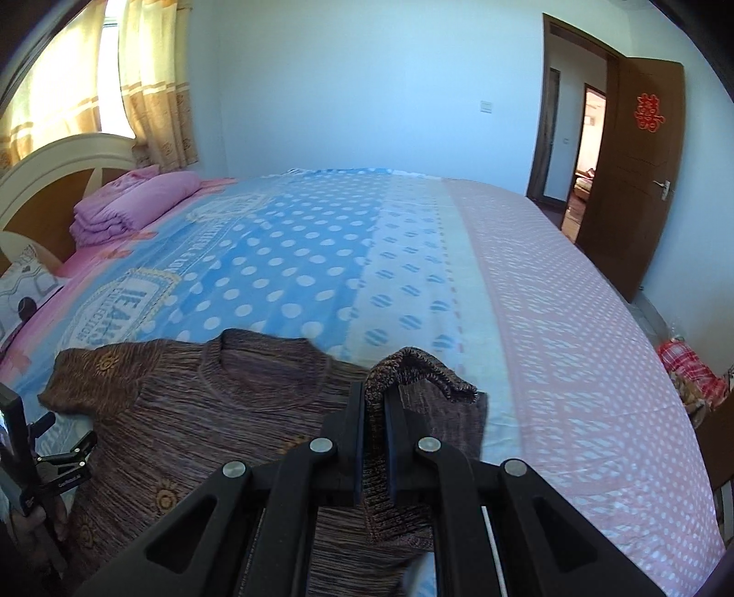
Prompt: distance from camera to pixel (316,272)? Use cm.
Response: 49.1 centimetres.

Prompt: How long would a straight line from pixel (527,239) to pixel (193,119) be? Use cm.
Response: 207.8 centimetres or so.

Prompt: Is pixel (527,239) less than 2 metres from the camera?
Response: yes

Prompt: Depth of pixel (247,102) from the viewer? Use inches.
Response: Around 61.6 inches.

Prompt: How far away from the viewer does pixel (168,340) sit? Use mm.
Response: It's 362 millimetres away.

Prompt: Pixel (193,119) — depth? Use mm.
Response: Close to 1285 millimetres.

